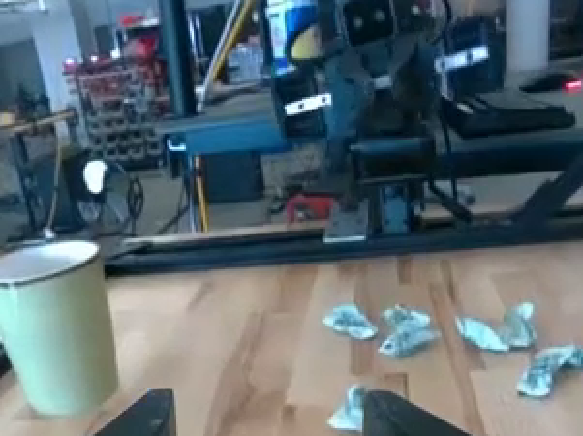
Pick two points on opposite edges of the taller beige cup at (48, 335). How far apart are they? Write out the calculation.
Real size ≈ 12.4 cm
Opposite edges: (34, 242), (60, 415)
Apparent size = √((60 − 34)² + (415 − 242)²) = 175 px
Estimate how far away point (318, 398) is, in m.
0.367
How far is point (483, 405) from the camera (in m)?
0.332
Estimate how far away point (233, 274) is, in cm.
54.8
